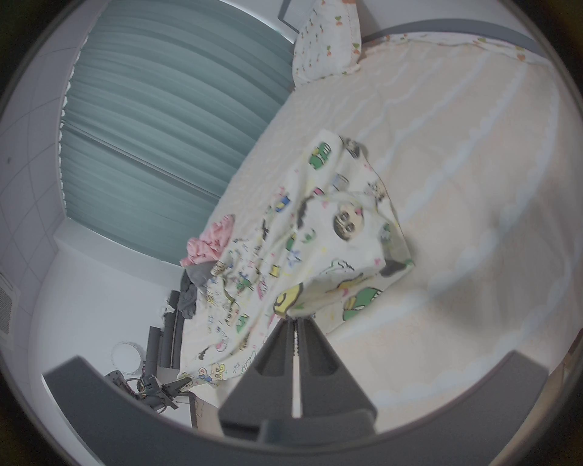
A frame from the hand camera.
The spot at pixel (151, 266) has a depth from the camera of 196.7 cm.
Along the camera's viewing axis, the spot at pixel (216, 131) is 122.3 cm out.
Of the spot at pixel (424, 238) and the spot at pixel (238, 100), the camera is closer to the spot at pixel (424, 238).
